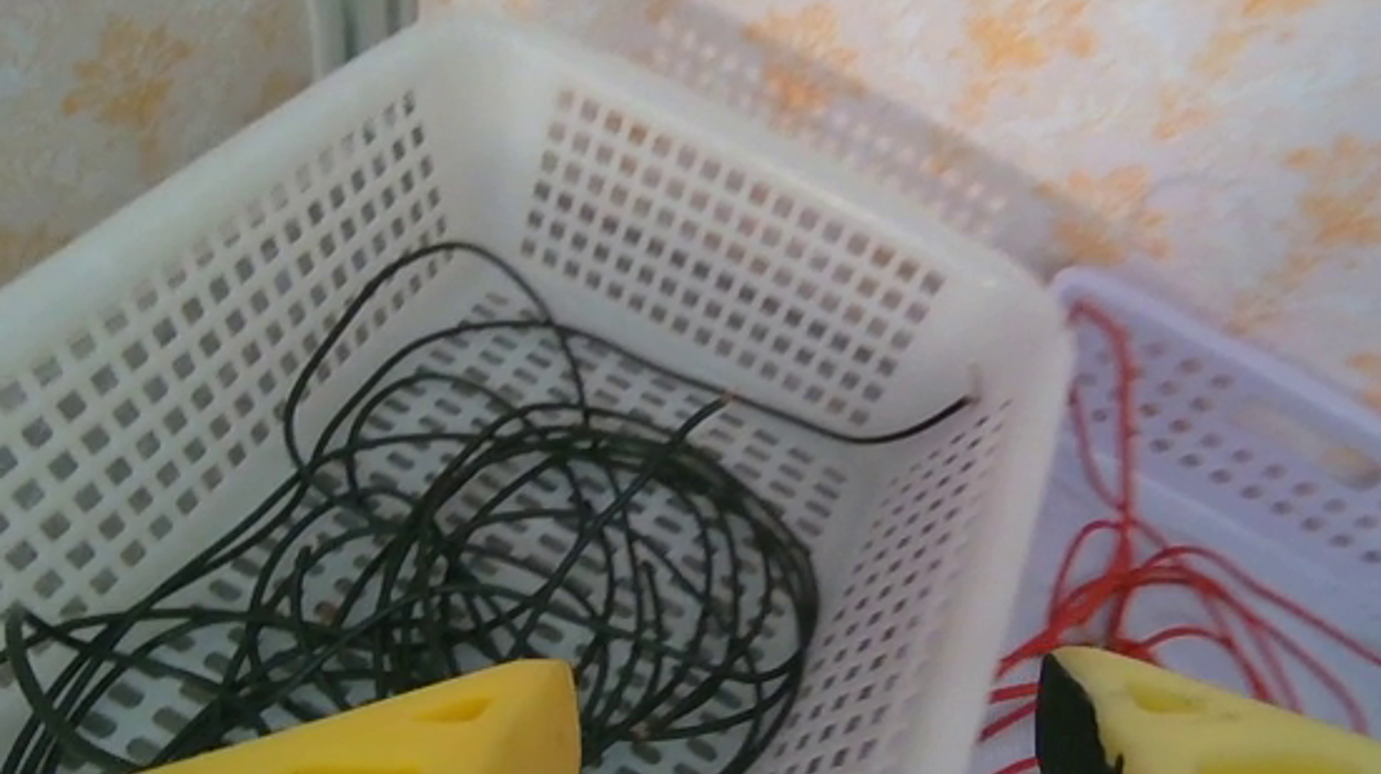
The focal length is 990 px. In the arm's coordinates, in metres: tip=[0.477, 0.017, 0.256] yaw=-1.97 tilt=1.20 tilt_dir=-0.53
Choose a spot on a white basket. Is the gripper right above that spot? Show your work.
White basket: at (753, 264)
Where the gripper would land: below the image
Gap right in the image ≈ 0.037 m
Gap up in the image ≈ 0.242 m
Image right, in the arm's axes = (cos(yaw), sin(yaw)) = (cos(-1.97), sin(-1.97)) = (-0.389, -0.921)
Image up, in the arm's axes = (-sin(yaw), cos(yaw)) = (0.921, -0.389)
Move = gap right × image right + gap up × image up = 0.037 × (-0.389, -0.921) + 0.242 × (0.921, -0.389) = (0.208, -0.128) m
New position = tip + move = (0.477, 0.017) + (0.208, -0.128) = (0.685, -0.111) m
Distance to move = √(0.208² + (-0.128)²) = 0.244 m
Lined up (within 0.02 m)? 0.244 ≥ 0.02, so no
